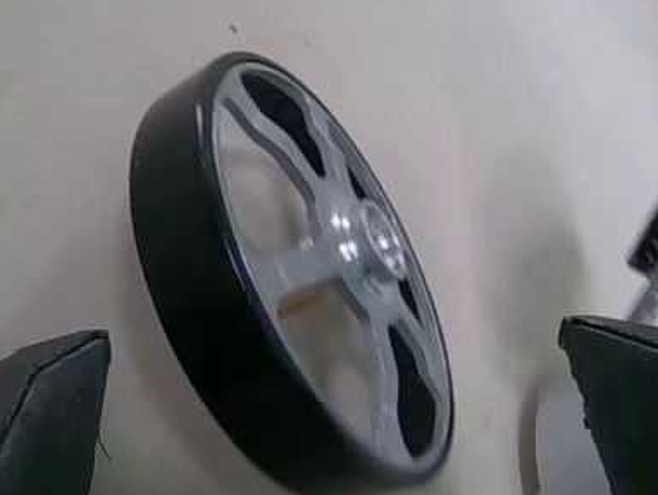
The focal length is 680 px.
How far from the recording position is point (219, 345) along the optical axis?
9.2cm

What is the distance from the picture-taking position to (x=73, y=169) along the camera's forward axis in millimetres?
120

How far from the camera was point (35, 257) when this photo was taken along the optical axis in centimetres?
10.8

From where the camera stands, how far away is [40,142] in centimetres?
11.8

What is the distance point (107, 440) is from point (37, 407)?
0.109 feet

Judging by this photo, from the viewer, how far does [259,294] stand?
92mm

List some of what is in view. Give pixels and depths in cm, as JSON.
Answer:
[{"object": "spoked rotor", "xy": [295, 283], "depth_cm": 11.3}]

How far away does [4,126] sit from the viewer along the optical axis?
0.12 meters

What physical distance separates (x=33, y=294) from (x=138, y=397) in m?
0.02

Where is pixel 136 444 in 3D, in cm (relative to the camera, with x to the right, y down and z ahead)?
(-3.0, 3.1, 10.4)

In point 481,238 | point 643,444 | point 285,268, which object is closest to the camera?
point 643,444

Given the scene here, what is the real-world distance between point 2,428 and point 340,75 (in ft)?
0.52

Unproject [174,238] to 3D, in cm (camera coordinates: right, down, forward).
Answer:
(-2.1, -0.1, 9.3)

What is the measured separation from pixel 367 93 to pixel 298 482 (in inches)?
5.32

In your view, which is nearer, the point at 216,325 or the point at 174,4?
the point at 216,325

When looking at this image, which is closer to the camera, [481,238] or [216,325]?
[216,325]

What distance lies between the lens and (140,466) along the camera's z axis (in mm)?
103

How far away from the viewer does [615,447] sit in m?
0.09
